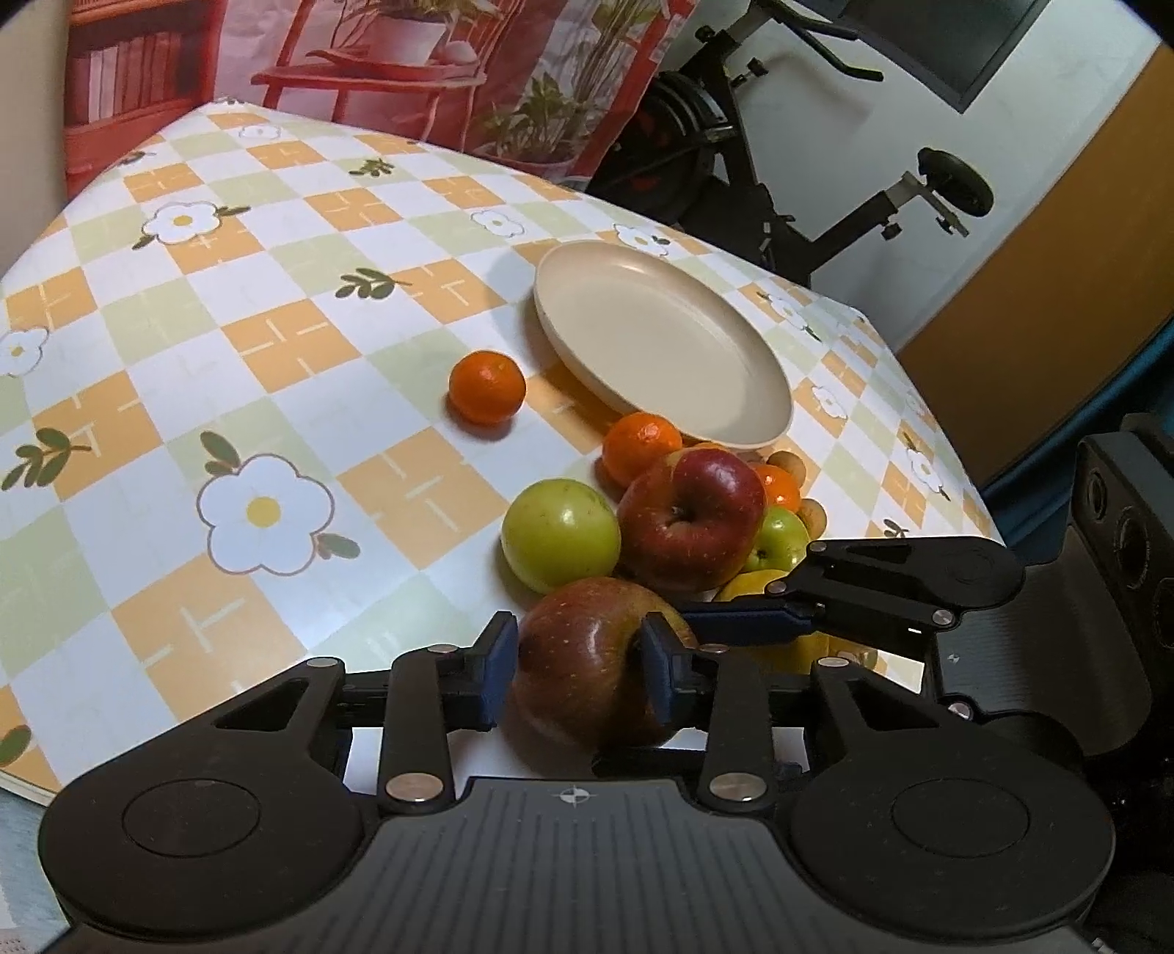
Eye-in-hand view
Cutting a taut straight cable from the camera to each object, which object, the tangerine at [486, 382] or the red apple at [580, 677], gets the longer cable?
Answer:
The tangerine
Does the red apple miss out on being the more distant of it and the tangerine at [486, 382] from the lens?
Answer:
Yes
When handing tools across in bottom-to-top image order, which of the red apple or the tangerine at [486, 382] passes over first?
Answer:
The red apple
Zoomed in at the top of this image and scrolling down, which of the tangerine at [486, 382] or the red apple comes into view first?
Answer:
The tangerine
